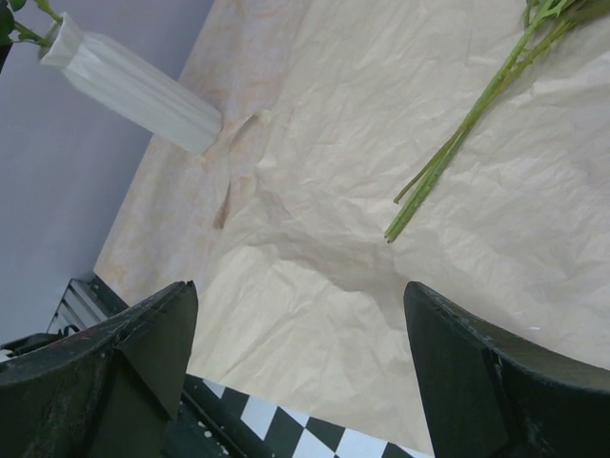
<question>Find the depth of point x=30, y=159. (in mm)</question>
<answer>About 711 mm</answer>
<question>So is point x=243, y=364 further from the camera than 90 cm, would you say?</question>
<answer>No</answer>
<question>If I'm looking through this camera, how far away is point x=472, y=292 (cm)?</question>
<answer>About 32.8 cm</answer>
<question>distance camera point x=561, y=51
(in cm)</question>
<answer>About 34.5 cm</answer>
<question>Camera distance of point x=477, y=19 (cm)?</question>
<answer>About 40.9 cm</answer>
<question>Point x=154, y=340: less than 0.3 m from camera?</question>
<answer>Yes</answer>
